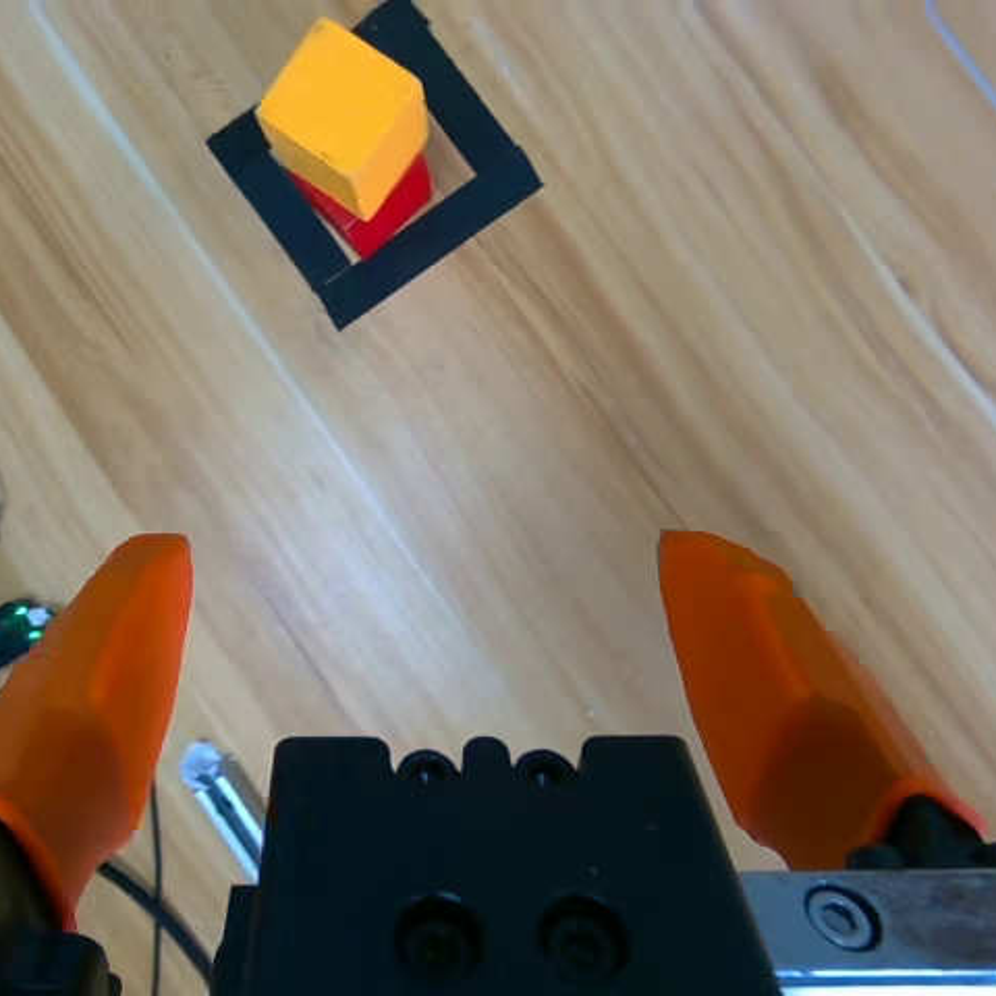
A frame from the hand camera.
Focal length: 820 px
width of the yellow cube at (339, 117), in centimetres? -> 5.2 centimetres
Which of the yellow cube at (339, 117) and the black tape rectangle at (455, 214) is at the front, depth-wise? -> The yellow cube
